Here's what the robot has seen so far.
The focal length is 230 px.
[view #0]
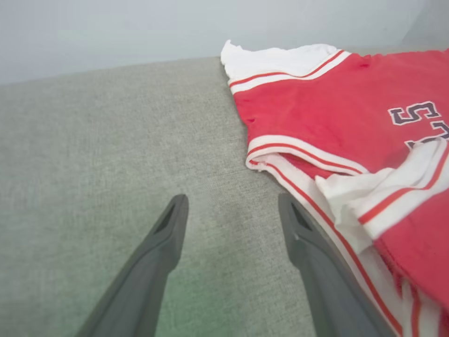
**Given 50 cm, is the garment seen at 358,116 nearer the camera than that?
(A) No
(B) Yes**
(B) Yes

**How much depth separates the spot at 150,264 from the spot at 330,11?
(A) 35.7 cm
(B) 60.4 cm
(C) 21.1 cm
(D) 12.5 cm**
(A) 35.7 cm

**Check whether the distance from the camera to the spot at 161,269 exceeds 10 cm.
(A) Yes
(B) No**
(B) No

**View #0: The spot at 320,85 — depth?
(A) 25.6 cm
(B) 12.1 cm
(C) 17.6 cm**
(A) 25.6 cm

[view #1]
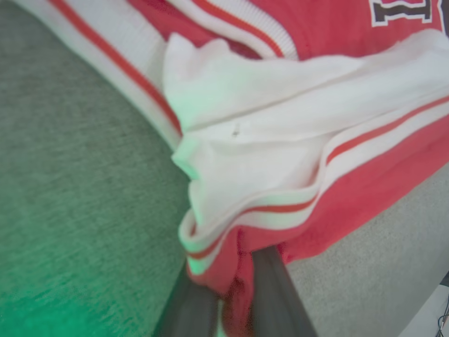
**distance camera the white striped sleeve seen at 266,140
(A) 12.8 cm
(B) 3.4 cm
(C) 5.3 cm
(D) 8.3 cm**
(D) 8.3 cm

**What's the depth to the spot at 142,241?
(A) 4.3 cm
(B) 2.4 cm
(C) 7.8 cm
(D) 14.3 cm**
(C) 7.8 cm

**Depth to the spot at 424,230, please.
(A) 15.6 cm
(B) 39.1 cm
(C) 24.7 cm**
(A) 15.6 cm

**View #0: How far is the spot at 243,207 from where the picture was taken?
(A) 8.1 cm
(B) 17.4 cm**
(B) 17.4 cm

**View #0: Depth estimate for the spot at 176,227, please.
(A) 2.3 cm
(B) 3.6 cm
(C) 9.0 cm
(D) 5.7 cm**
(C) 9.0 cm

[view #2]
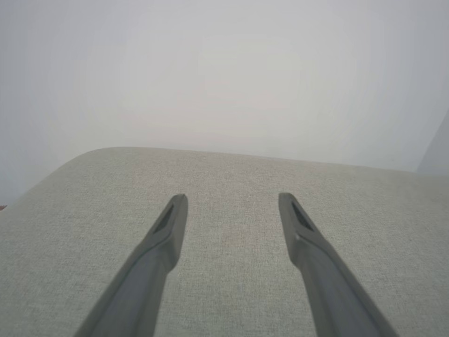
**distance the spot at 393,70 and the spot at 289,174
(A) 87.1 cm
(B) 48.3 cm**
(B) 48.3 cm

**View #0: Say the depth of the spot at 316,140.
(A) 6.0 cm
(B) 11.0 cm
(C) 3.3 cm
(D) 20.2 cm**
(D) 20.2 cm

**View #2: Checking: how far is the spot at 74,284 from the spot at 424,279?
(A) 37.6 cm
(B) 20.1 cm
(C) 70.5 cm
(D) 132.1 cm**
(A) 37.6 cm

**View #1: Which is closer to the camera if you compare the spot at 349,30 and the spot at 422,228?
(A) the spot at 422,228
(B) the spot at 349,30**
(B) the spot at 349,30

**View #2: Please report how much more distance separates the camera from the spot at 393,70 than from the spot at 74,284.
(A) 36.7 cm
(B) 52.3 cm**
(A) 36.7 cm

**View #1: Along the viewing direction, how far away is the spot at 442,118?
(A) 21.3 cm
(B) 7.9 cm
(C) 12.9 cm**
(C) 12.9 cm

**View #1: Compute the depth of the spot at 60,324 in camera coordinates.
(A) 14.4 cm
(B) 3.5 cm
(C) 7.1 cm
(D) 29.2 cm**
(C) 7.1 cm

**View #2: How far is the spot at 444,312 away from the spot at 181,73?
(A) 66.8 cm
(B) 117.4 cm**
(A) 66.8 cm

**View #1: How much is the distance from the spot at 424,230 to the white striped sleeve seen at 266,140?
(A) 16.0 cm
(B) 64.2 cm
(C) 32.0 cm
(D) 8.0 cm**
(A) 16.0 cm

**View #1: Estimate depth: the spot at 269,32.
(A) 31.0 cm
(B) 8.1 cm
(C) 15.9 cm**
(B) 8.1 cm

